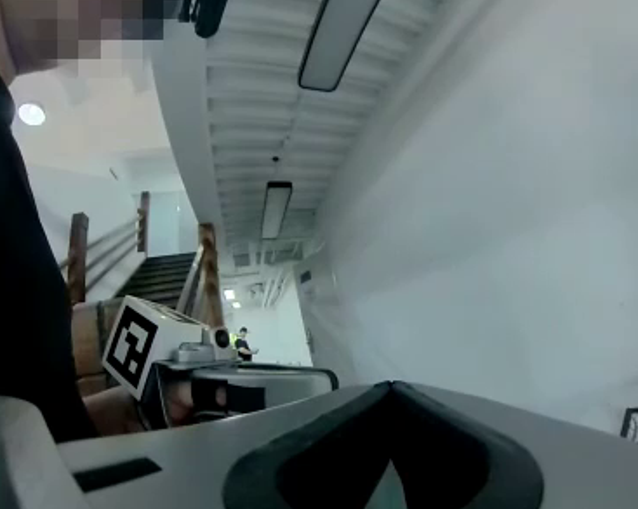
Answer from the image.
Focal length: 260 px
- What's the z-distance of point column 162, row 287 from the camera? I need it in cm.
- Approximately 300.8 centimetres
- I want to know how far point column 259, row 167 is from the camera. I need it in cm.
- Approximately 222.1 centimetres
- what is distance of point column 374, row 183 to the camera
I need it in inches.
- Approximately 68.8 inches
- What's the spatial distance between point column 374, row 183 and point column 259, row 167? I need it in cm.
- Approximately 102.4 centimetres
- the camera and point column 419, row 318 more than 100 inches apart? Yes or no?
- No
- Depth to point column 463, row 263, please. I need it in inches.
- Approximately 40.8 inches
